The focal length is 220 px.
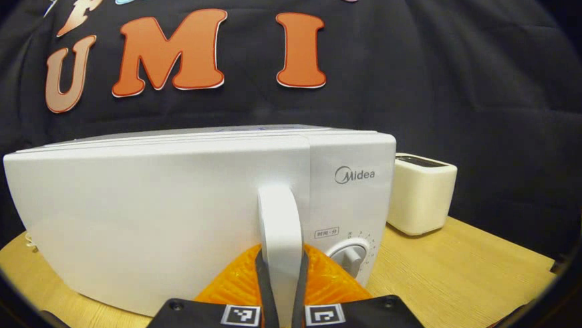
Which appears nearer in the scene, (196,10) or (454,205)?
(196,10)

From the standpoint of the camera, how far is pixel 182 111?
0.55m

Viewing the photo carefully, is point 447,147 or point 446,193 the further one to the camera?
point 447,147

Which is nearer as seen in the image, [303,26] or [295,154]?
[295,154]

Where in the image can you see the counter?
[472, 270]

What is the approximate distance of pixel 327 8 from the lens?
578mm

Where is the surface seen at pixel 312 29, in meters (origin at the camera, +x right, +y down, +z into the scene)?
(0.081, -0.511, 0.585)

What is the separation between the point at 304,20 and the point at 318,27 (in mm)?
56

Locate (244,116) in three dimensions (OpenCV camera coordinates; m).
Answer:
(-0.137, -0.157, 0.602)

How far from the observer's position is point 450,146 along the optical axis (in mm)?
683

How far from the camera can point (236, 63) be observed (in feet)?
1.82

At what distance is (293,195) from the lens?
119mm

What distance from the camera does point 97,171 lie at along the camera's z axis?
9.4 centimetres

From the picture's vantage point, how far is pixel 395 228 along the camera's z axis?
39.8 cm

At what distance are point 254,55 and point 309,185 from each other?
1.965ft

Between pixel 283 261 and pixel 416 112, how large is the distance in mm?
847

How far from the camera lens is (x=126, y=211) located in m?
0.10

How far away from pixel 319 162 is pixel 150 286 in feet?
0.54

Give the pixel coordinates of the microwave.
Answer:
(150, 210)
